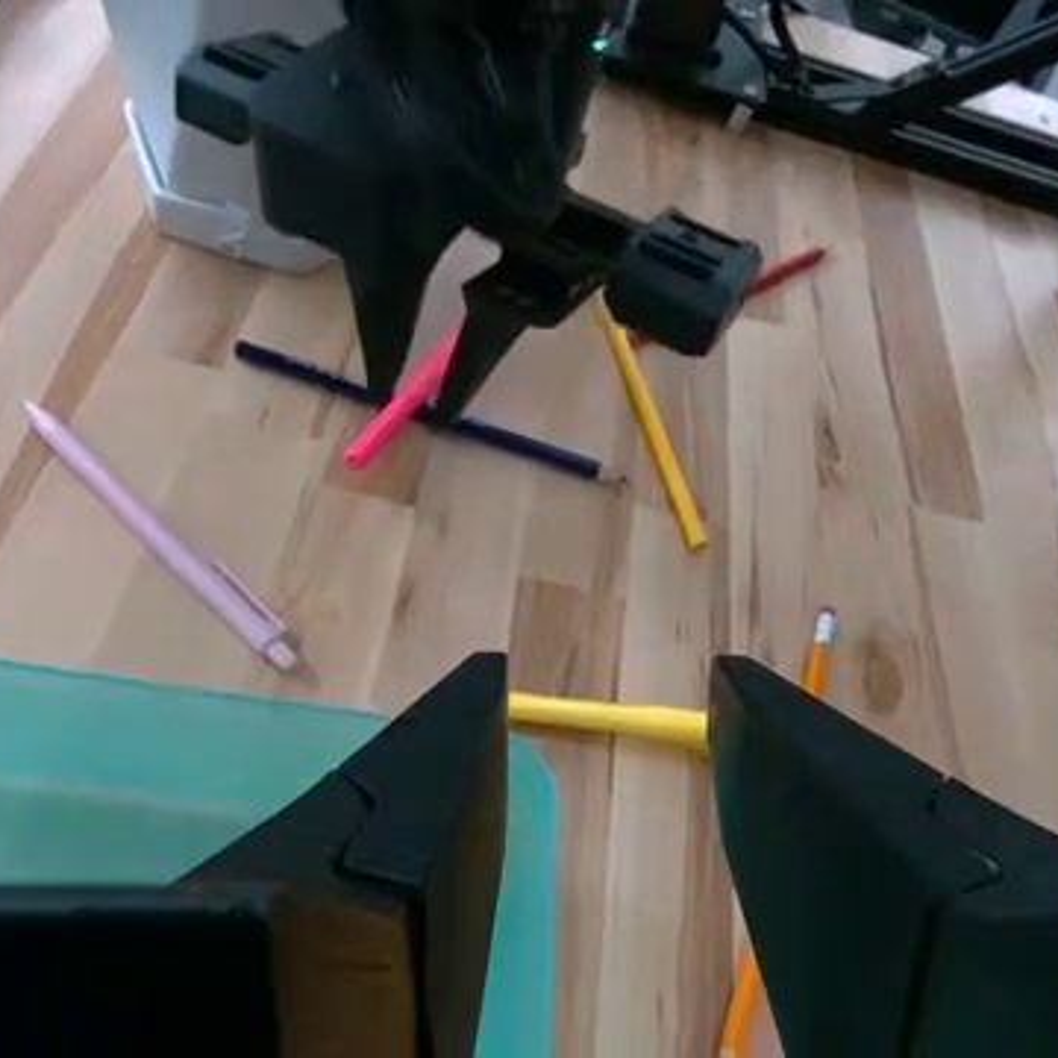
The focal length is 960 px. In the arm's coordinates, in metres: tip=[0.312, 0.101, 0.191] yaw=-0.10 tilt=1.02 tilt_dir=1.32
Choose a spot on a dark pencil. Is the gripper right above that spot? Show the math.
Dark pencil: pixel (527, 448)
Going straight down, the gripper lands at: (410, 1038)
Gap right in the image: about 0.031 m
Gap up in the image: about 0.224 m
Image right, in the arm's axes = (cos(yaw), sin(yaw)) = (cos(-0.10), sin(-0.10)) = (0.995, -0.100)
Image up, in the arm's axes = (-sin(yaw), cos(yaw)) = (0.100, 0.995)
Move = gap right * image right + gap up * image up = 0.031 * (0.995, -0.100) + 0.224 * (0.100, 0.995) = (0.053, 0.220) m
Target = tip + move = (0.312, 0.101) + (0.053, 0.220) = (0.365, 0.321) m
Length of the move = sqrt(0.053^2 + 0.220^2) = 0.226 m
Lined up (within 0.02 m)? 0.226 >= 0.02, so no
